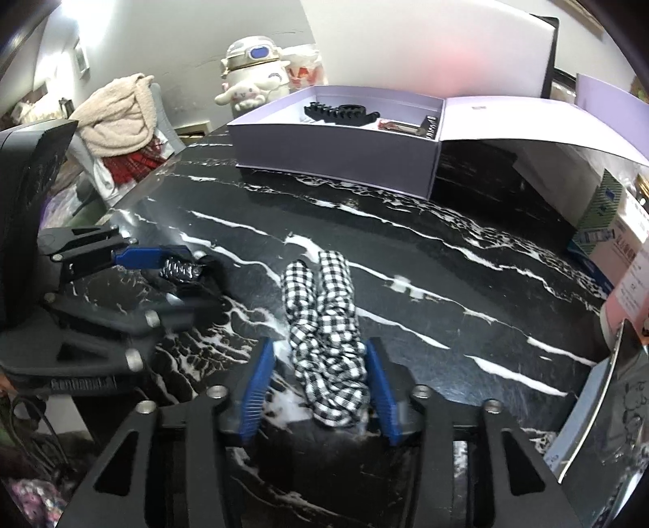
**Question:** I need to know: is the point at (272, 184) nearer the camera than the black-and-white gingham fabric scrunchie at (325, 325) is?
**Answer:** No

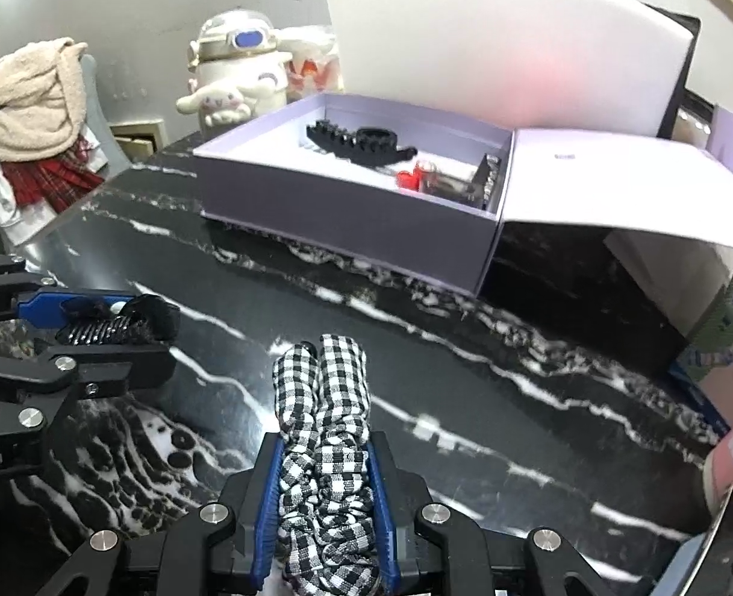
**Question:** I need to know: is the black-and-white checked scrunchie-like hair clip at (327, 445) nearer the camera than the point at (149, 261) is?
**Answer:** Yes

